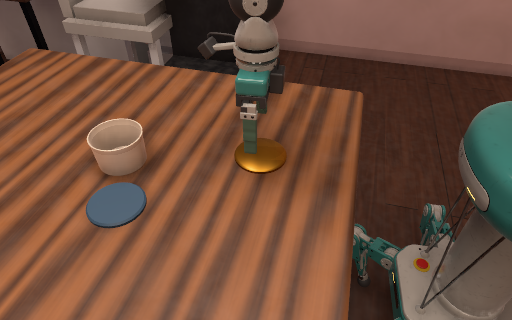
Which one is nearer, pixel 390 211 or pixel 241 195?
pixel 241 195

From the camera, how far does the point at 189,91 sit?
2.855 ft

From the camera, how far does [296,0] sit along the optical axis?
100.79 inches

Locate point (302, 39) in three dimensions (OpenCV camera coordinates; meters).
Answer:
(0.350, -0.908, 2.732)

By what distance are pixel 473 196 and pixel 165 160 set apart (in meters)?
0.58

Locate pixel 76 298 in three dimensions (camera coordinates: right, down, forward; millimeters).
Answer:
(-237, 183, 479)

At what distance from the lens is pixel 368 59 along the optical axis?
2703 millimetres

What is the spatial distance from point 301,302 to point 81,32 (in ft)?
4.81

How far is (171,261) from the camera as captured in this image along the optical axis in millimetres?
522

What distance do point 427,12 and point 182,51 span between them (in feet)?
5.64

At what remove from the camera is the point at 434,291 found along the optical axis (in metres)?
1.01

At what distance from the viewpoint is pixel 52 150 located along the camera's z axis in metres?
0.70

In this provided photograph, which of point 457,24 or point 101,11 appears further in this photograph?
point 457,24

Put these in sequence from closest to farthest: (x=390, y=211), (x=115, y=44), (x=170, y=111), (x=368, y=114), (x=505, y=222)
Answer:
(x=505, y=222)
(x=170, y=111)
(x=390, y=211)
(x=368, y=114)
(x=115, y=44)

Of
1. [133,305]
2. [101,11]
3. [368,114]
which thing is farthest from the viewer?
[368,114]

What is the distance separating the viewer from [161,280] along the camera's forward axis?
499 mm

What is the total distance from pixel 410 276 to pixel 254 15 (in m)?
0.91

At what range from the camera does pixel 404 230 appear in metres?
1.53

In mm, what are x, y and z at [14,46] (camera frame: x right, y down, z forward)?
(-1723, -810, 2586)

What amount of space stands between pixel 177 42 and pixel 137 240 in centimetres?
126.6

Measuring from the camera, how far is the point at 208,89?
878 mm

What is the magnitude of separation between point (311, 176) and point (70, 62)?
743 mm
